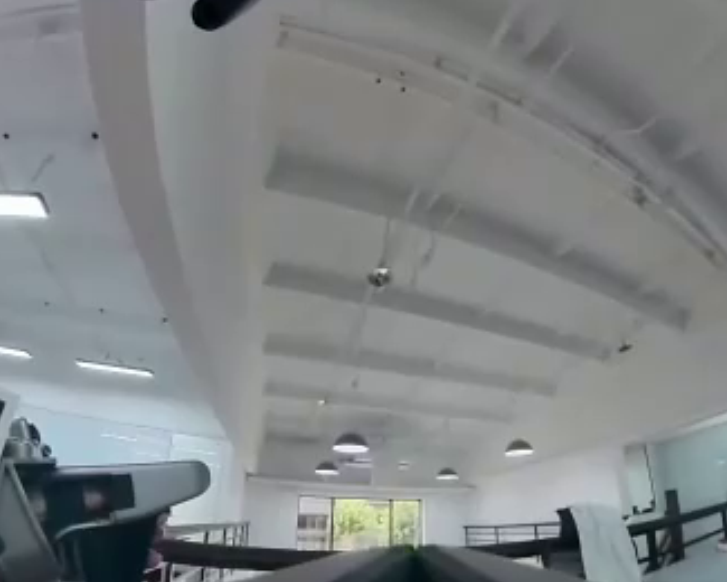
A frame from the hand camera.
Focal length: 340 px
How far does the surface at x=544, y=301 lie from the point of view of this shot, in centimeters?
I'd estimate 406.9 cm.
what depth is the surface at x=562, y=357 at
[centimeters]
It's 513.6 cm away.
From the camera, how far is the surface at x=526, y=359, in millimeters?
It's roughly 5305 mm from the lens.
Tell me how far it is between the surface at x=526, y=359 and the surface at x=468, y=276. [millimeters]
Close to 2522 mm.
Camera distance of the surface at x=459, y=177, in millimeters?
The surface at x=459, y=177 sits about 2766 mm away.
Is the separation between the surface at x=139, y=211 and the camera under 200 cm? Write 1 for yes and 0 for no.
1
